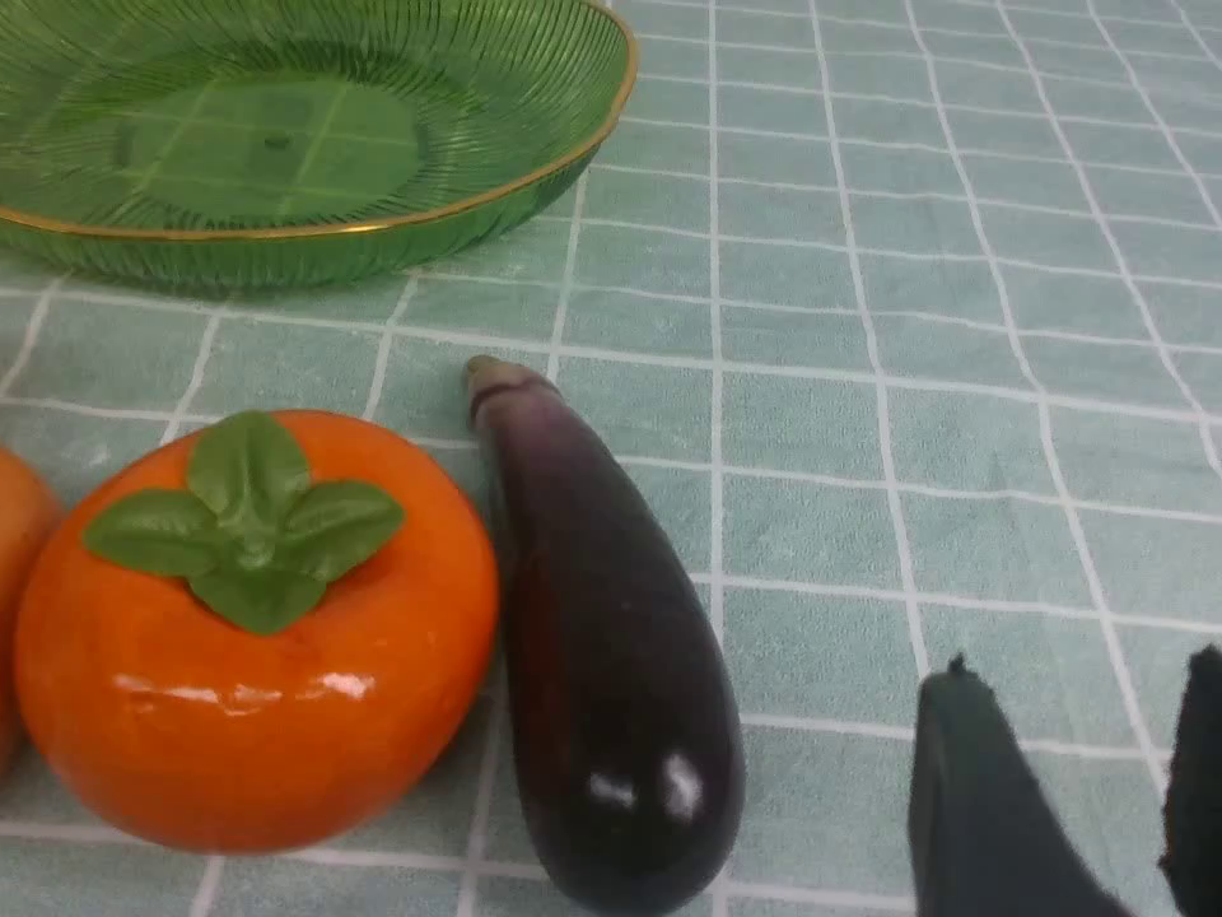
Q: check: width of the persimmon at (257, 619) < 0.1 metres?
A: Yes.
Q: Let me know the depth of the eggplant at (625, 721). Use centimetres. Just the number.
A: 18.4
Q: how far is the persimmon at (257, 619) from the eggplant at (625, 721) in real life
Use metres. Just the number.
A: 0.060
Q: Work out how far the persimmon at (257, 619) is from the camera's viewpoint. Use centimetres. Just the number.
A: 18.1
